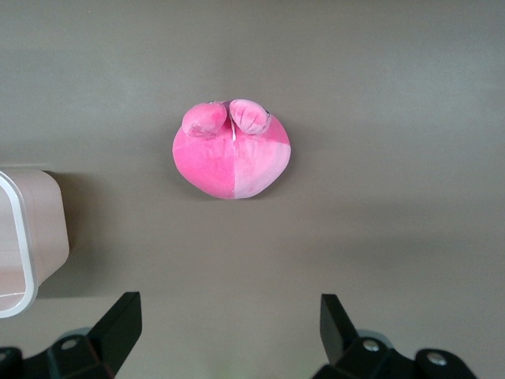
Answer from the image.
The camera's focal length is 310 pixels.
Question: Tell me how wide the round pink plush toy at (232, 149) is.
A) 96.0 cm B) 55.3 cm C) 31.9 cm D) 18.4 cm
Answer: D) 18.4 cm

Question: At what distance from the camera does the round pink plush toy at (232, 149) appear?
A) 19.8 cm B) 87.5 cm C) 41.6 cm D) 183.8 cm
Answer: C) 41.6 cm

